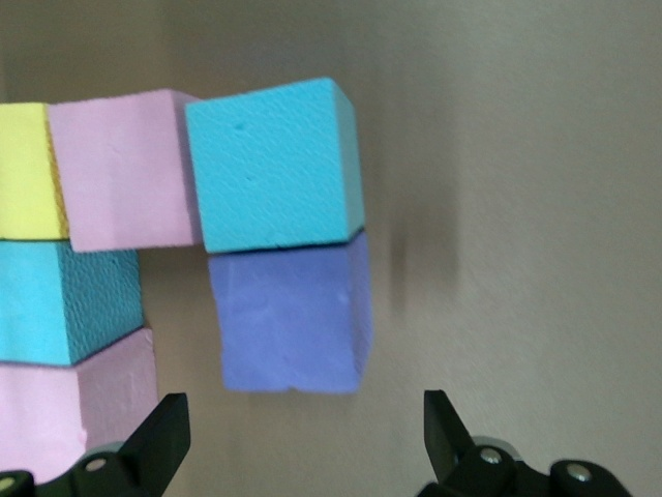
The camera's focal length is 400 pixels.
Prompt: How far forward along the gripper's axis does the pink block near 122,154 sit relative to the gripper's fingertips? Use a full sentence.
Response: In the gripper's forward direction, the gap from the tips to the pink block near 122,154 measures 0.4 inches.

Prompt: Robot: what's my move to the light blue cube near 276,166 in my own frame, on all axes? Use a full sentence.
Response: Expressed in the hand's own frame, the displacement to the light blue cube near 276,166 is 0.4 inches to the left, 3.6 inches up and 0.1 inches back.

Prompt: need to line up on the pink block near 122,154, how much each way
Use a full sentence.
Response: The planar move that aligns the end effector with the pink block near 122,154 is 3.0 inches to the left and 3.9 inches up.

